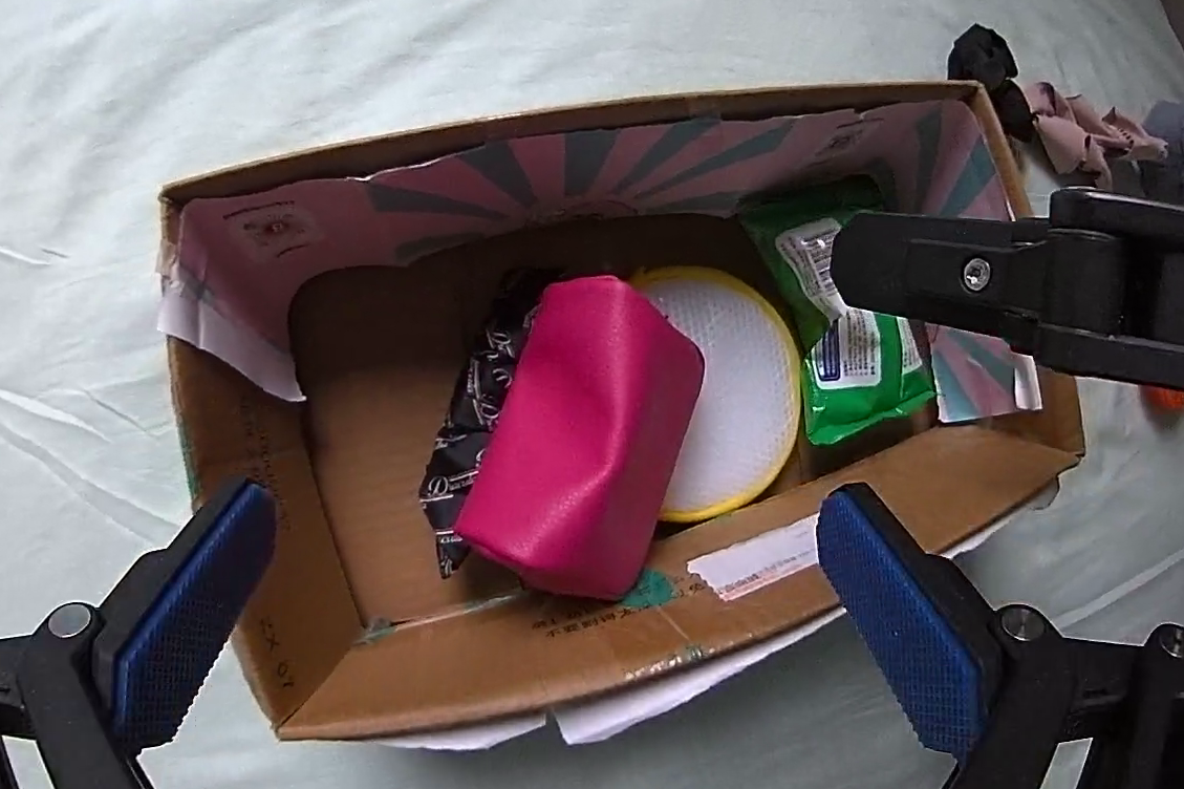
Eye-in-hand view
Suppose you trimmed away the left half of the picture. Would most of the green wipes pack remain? Yes
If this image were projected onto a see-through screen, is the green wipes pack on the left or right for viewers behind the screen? Left
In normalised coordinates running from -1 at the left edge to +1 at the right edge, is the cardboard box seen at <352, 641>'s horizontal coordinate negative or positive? Negative
